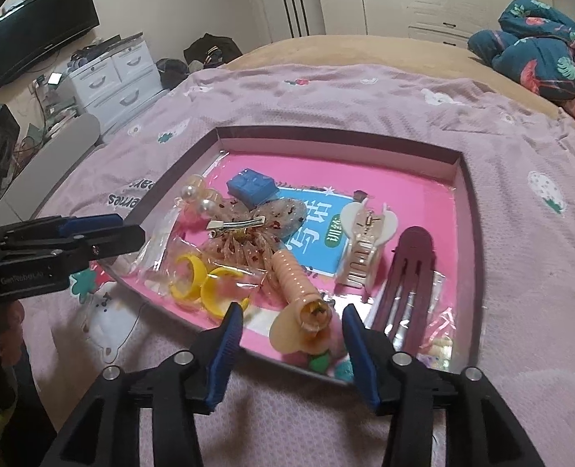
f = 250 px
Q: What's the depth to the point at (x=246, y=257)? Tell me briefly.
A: The point at (x=246, y=257) has a depth from the camera of 18.2 centimeters.
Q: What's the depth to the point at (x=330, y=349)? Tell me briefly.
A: The point at (x=330, y=349) has a depth from the camera of 12.4 centimeters.
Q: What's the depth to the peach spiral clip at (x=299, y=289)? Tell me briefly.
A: The peach spiral clip at (x=299, y=289) has a depth from the camera of 13.8 centimeters.
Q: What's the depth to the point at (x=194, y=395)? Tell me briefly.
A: The point at (x=194, y=395) has a depth from the camera of 6.0 centimeters.
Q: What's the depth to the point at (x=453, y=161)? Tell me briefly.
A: The point at (x=453, y=161) has a depth from the camera of 21.2 centimeters.
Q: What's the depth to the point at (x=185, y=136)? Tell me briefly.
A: The point at (x=185, y=136) has a depth from the camera of 36.8 centimeters.
